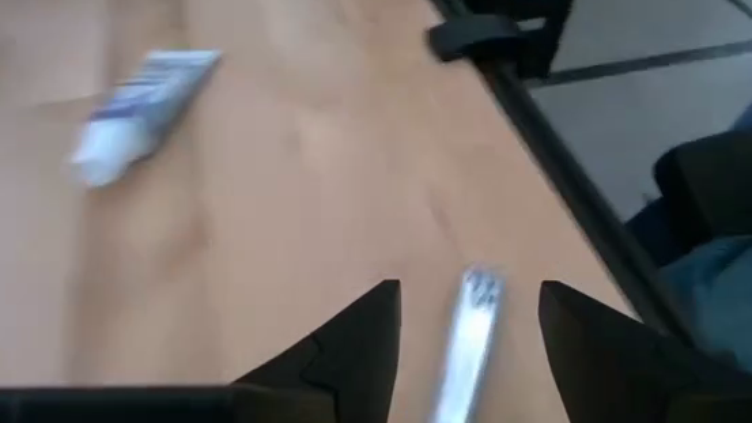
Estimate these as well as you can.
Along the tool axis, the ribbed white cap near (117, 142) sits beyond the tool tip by 9.5 cm.
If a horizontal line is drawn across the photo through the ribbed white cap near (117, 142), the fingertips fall below it.
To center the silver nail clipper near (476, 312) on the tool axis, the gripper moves 0.6 cm right and 3.2 cm down.
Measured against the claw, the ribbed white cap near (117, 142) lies left.
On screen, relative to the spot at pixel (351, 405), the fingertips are higher.
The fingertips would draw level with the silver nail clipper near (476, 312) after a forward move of 5.0 cm.
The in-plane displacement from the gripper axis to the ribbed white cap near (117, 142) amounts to 14.9 cm left and 2.5 cm up.
